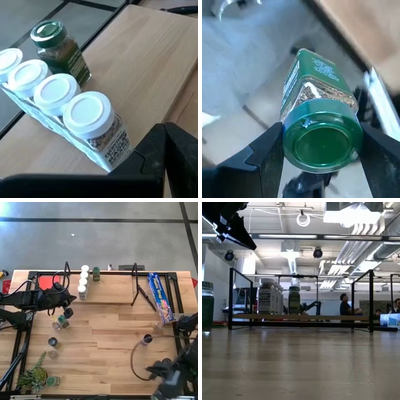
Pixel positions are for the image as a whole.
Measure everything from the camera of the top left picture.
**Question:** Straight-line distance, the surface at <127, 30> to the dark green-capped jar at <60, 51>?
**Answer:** 17.5 cm.

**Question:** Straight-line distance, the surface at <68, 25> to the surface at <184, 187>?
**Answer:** 208.3 cm.

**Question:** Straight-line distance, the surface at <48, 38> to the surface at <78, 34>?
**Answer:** 167.3 cm.

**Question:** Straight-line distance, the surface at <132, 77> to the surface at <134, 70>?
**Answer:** 1.5 cm.

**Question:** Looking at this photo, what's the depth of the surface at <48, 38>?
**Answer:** 28.8 cm.

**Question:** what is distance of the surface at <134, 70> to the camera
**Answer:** 36.1 cm.

